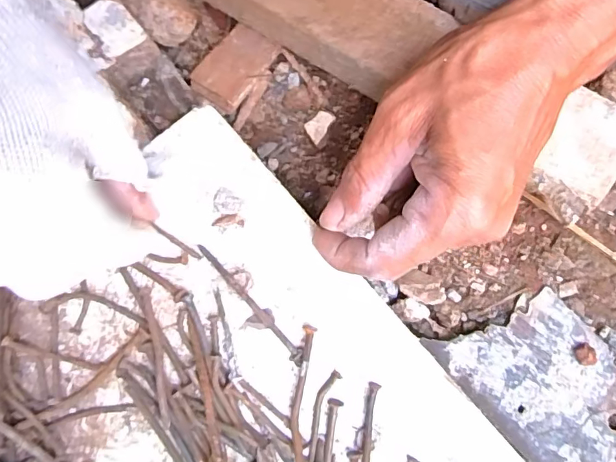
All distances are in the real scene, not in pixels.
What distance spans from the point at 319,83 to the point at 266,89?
0.037 m

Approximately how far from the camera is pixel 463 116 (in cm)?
18.7

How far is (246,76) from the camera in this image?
0.319 meters

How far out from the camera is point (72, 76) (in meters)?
0.210

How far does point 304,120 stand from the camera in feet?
1.068

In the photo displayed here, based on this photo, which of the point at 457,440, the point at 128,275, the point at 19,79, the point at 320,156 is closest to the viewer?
the point at 19,79

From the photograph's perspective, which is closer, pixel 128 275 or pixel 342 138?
pixel 128 275

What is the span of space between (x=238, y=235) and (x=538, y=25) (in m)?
0.172

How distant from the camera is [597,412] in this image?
26.4 centimetres

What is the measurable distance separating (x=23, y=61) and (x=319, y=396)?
0.192 m

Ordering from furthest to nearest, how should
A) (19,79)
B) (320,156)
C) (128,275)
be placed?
(320,156) → (128,275) → (19,79)

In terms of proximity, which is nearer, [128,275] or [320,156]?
[128,275]

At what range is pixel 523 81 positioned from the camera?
7.34 inches

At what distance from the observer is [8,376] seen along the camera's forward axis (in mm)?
244

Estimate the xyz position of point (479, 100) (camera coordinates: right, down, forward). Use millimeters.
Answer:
(67, -51, 187)

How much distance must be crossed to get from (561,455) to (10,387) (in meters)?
0.285

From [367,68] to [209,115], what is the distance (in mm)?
95

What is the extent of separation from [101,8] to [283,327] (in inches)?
8.86

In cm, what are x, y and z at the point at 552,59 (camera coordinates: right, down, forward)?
(9.7, -6.8, 18.8)

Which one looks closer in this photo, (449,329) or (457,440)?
(457,440)

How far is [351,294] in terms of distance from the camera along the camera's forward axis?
0.830 feet

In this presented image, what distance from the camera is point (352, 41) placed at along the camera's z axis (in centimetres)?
28.2

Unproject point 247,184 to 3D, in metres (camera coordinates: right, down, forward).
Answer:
(-0.033, -0.026, 0.272)
